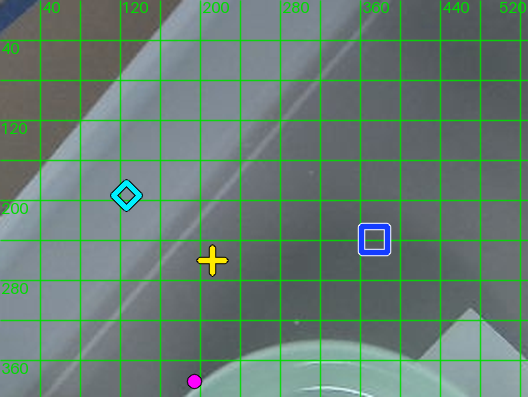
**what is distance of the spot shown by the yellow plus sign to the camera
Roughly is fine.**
About 0.29 meters

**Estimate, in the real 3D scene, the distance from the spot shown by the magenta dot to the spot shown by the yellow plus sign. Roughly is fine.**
About 0.04 meters

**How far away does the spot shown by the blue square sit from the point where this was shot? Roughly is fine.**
About 0.29 meters

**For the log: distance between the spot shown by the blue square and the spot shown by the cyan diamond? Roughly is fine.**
About 0.09 meters

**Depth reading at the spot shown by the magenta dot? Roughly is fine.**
About 0.29 meters

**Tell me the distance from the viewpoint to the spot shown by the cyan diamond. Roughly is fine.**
About 0.25 meters

